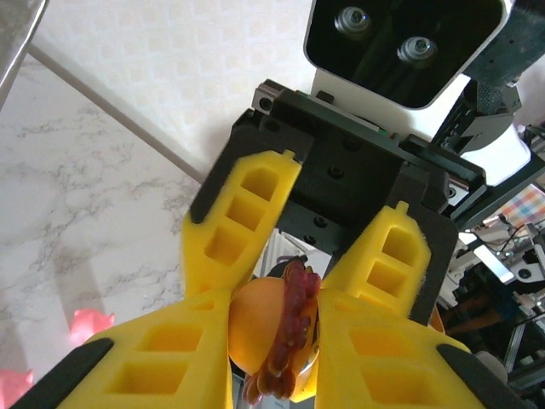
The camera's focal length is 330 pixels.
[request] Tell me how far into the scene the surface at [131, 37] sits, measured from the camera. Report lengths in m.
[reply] 0.638
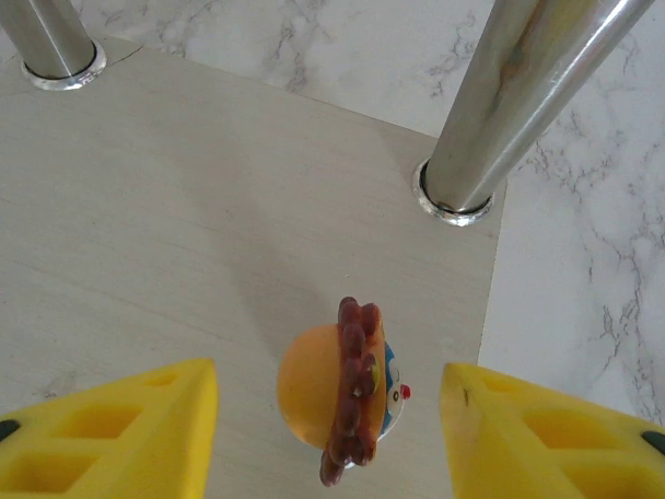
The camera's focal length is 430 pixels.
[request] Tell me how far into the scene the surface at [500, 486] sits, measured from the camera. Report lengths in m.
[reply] 0.064
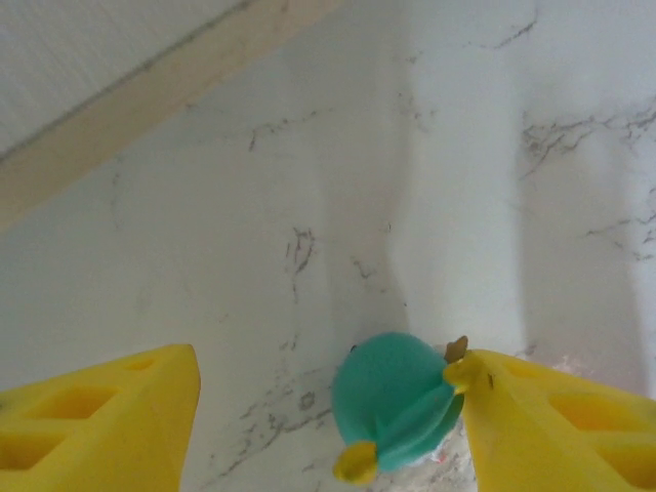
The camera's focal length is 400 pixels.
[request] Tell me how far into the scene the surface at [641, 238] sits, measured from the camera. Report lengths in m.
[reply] 0.132
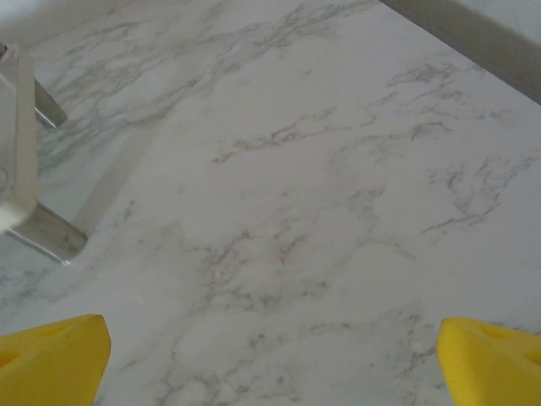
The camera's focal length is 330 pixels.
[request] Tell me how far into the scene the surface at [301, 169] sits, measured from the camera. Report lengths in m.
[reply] 0.220
